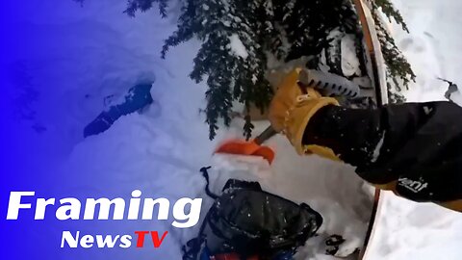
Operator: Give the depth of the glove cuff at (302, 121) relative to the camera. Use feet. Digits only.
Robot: 7.6
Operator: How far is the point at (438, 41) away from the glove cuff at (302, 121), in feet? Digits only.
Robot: 1.7
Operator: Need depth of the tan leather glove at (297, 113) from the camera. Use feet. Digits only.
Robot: 7.7
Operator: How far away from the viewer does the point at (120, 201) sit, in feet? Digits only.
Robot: 7.5
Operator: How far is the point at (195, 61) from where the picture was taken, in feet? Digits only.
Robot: 7.6
